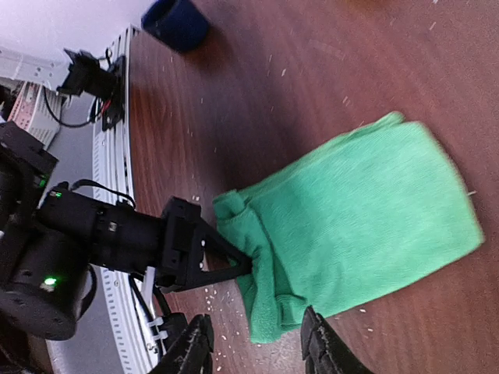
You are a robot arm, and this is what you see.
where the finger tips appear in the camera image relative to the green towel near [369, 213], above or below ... below
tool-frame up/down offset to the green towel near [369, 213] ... 2.5 cm down
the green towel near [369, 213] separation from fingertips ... 16.7 cm
